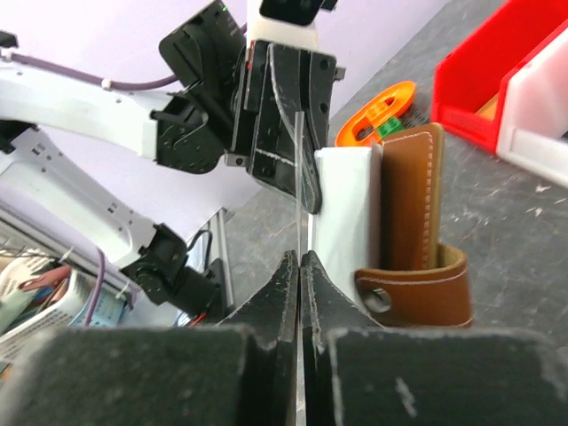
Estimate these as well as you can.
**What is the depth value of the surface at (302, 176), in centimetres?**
25.2

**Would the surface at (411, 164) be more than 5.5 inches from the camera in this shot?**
Yes.

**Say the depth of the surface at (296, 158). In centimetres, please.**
25.9

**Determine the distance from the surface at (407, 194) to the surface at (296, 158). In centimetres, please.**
9.2

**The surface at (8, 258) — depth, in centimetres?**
93.0

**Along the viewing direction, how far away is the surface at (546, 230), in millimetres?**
287

